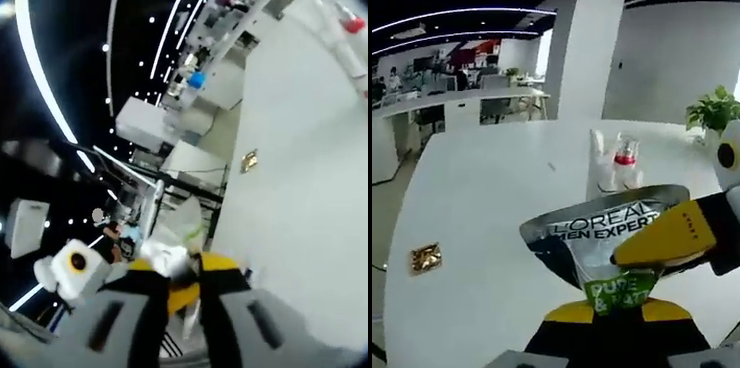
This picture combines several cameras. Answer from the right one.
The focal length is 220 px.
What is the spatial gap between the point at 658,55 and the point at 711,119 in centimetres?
231.0

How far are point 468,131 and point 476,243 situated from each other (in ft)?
2.462

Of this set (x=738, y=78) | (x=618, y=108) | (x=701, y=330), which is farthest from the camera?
(x=618, y=108)

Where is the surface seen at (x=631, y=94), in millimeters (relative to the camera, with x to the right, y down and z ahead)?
(1099, -1404, 3071)

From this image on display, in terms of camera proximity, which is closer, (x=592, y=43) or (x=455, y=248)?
(x=455, y=248)

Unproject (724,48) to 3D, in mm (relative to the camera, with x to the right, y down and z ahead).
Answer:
(1808, -1675, 1648)

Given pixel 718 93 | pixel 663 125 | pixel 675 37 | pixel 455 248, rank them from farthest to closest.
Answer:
pixel 675 37 → pixel 663 125 → pixel 718 93 → pixel 455 248

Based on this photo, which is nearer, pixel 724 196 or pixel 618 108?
pixel 724 196

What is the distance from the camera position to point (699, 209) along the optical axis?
9.4cm

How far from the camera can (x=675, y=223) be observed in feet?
0.312

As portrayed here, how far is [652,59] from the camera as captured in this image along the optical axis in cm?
260.6

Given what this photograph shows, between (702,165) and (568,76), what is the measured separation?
2.260 m

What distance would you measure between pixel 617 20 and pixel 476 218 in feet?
10.066

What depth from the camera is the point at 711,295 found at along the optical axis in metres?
0.252

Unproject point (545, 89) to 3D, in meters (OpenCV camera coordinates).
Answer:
(-0.203, -1.356, 3.004)

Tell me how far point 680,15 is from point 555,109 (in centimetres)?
222.9

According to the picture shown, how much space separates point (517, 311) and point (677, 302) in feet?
0.753

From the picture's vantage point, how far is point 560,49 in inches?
98.19

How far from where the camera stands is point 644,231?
0.100m

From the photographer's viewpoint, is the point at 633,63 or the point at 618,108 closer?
the point at 633,63

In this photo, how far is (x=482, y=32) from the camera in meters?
4.462

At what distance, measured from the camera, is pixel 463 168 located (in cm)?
62.4

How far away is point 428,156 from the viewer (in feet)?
2.310
